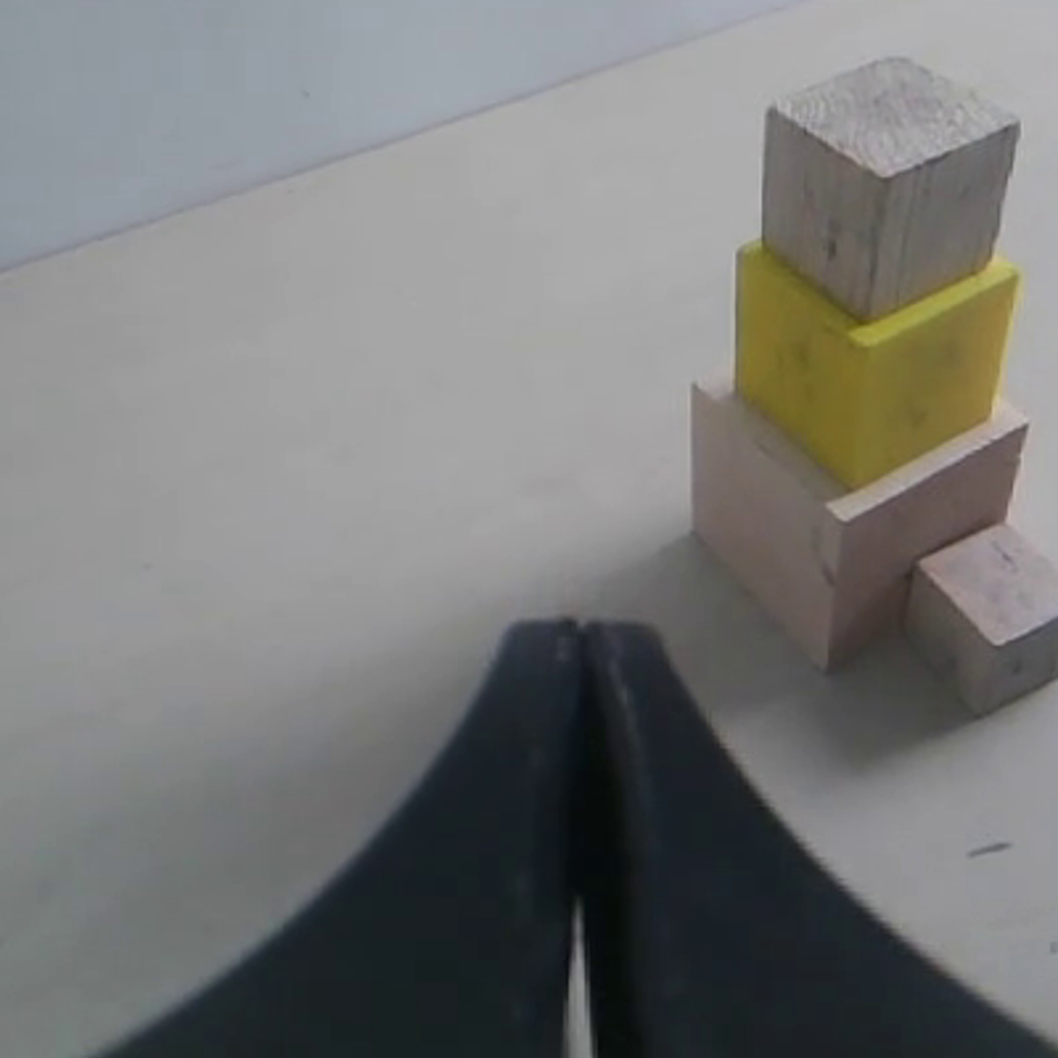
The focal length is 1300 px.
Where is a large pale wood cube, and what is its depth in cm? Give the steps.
Pixel: (887, 167)
Edges: (852, 314), (907, 60)
Size in the image = sqrt((907 - 852)^2 + (314 - 60)^2) = 260 px
Physical size ≈ 7.3 cm
Depth = focal length * physical size / size in the image = 1300 * 7.3 / 260 = 36.5 cm
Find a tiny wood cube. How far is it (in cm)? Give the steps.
Pixel: (993, 614)
Edges: (937, 554), (1051, 680)
Size in the image = sqrt((1051 - 937)^2 + (680 - 554)^2) = 170 px
Physical size ≈ 5.7 cm
Depth = focal length * physical size / size in the image = 1300 * 5.7 / 170 = 43.6 cm
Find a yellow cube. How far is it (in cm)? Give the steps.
Pixel: (876, 392)
Edges: (736, 359), (997, 379)
Size in the image = sqrt((997 - 736)^2 + (379 - 359)^2) = 262 px
Physical size ≈ 8.1 cm
Depth = focal length * physical size / size in the image = 1300 * 8.1 / 262 = 40.2 cm
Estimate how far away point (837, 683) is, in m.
0.449
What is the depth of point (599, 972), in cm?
9.5
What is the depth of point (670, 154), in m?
0.696
